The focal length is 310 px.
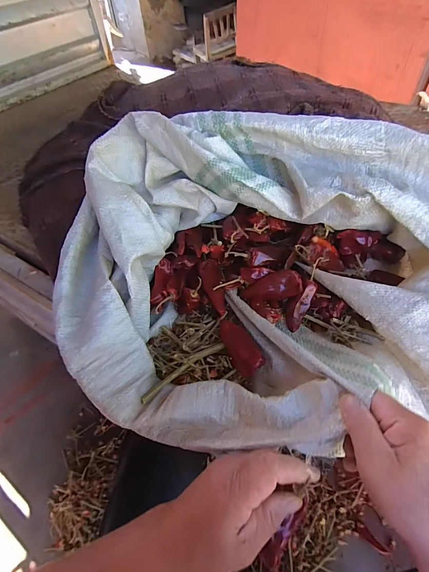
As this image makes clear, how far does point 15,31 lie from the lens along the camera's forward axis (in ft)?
3.141

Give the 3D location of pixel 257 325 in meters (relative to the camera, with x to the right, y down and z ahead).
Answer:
(0.053, 0.048, 0.387)

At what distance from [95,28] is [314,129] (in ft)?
3.841

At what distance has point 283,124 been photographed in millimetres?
387

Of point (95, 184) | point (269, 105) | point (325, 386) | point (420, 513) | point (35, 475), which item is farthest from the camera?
point (35, 475)

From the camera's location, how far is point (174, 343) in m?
0.428

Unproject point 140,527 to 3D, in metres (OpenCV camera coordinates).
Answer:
(-0.063, 0.207, 0.270)

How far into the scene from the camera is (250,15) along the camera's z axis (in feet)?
5.045

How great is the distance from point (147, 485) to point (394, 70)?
5.471 ft

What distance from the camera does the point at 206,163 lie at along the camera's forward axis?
1.282 ft

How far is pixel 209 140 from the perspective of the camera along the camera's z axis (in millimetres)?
399

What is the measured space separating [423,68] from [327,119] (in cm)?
123.9

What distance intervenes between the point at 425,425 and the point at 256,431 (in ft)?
0.483

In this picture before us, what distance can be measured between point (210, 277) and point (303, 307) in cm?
13.7

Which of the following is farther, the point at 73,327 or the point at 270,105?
the point at 270,105

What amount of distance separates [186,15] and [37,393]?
103.68 inches

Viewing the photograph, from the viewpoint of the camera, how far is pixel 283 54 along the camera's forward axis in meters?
1.566

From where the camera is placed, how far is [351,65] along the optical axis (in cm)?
140.0

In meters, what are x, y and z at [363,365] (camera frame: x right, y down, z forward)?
(0.152, 0.081, 0.322)

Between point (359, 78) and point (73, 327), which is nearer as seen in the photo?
point (73, 327)

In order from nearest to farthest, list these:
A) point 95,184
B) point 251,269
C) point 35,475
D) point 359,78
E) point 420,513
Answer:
point 420,513, point 95,184, point 251,269, point 35,475, point 359,78

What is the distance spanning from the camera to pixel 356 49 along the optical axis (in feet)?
4.417

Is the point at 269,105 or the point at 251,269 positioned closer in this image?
the point at 251,269
